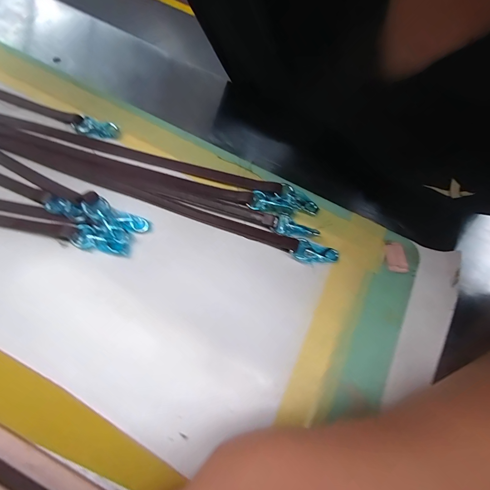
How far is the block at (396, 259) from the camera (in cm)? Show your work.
Endpoints: (391, 241), (399, 272)
True size ≈ 3.4 cm
Size in pixels = √((399 - 391)² + (272 - 241)²) = 32 px
Focal length ≈ 270 px
Distance from the camera = focal length × true size / size in pixels = 270 × 3.4 / 32 = 28.7 cm
